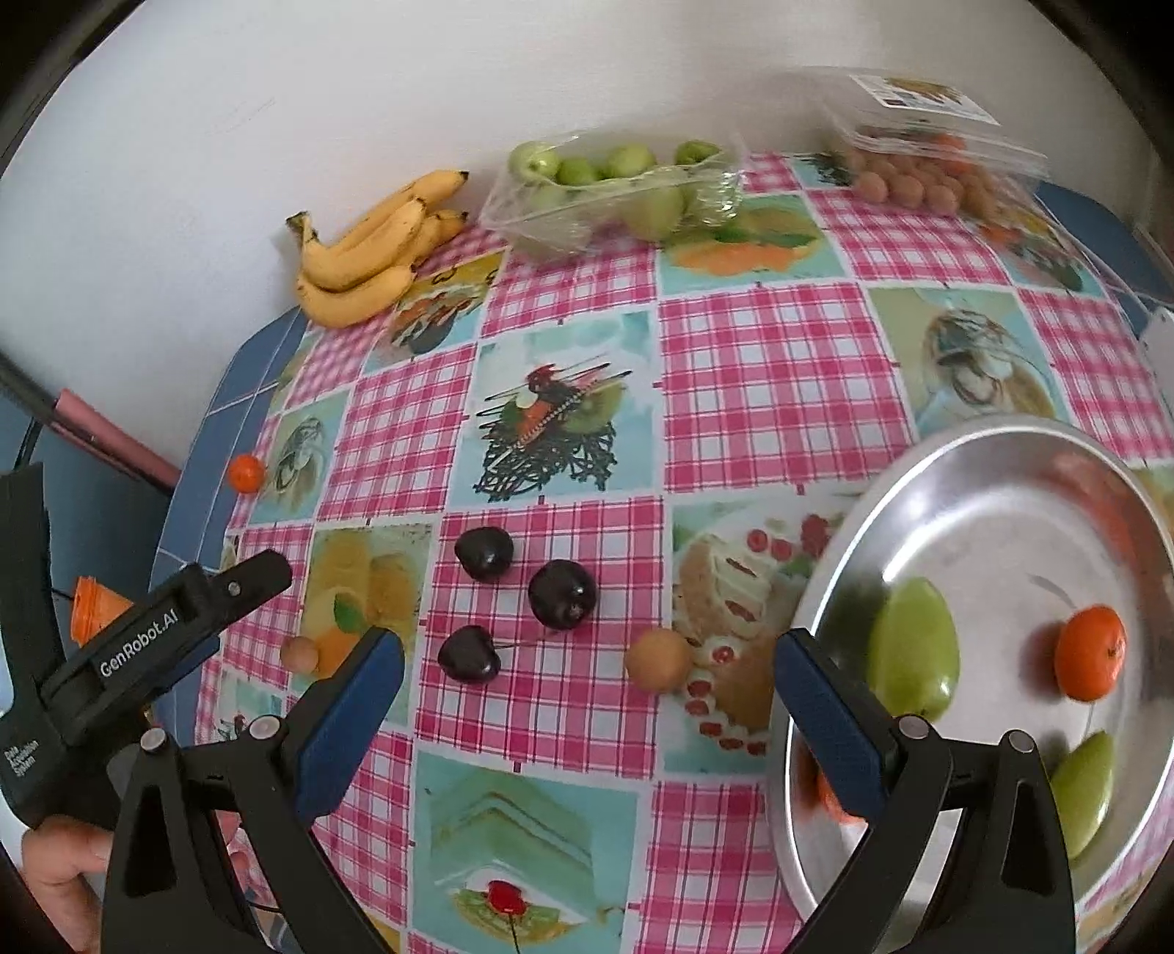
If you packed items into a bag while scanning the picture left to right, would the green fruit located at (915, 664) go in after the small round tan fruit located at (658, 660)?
yes
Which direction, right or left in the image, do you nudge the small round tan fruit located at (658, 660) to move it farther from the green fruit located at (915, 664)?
left
